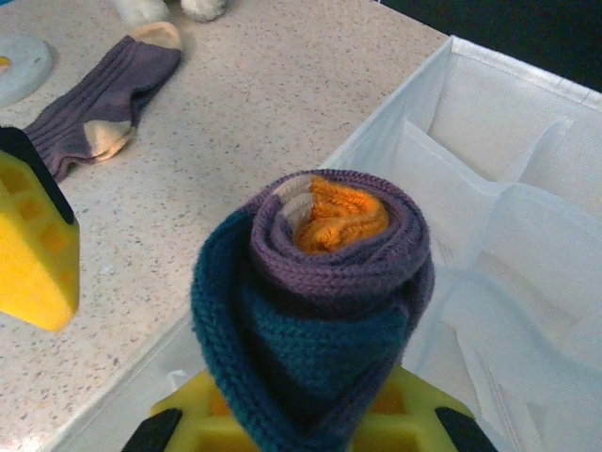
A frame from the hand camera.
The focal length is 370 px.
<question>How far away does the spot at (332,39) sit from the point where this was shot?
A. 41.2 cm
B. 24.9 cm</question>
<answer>A. 41.2 cm</answer>
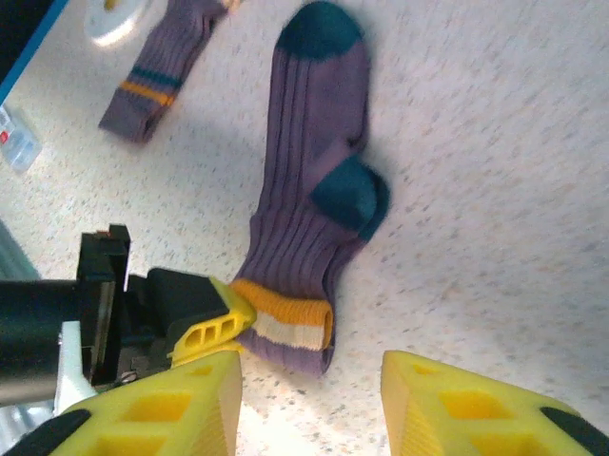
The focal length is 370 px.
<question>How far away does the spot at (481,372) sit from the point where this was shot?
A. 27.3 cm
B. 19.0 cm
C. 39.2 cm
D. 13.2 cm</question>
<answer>B. 19.0 cm</answer>
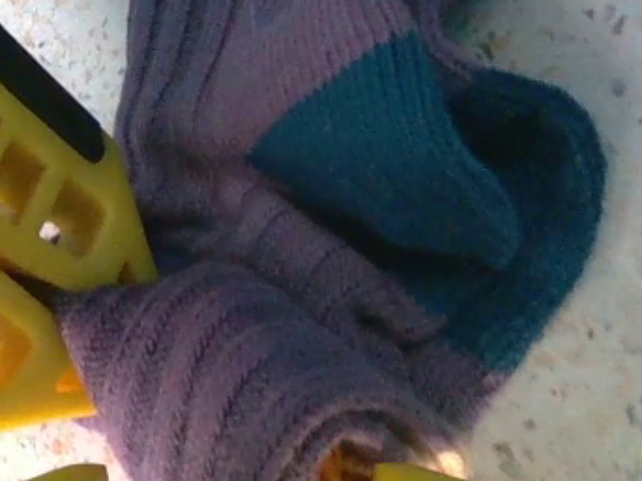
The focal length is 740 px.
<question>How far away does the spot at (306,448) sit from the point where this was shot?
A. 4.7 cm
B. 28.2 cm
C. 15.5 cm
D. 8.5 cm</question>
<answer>D. 8.5 cm</answer>
